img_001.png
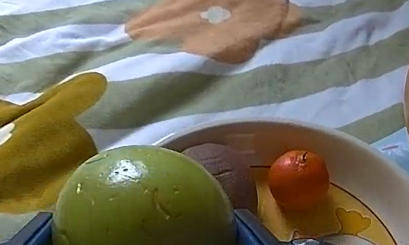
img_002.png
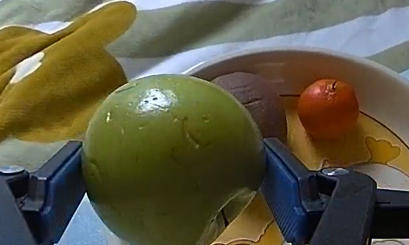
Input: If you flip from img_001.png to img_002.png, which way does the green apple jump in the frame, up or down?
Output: Up
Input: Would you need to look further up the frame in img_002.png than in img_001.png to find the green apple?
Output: Yes
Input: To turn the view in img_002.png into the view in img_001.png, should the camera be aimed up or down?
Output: Up
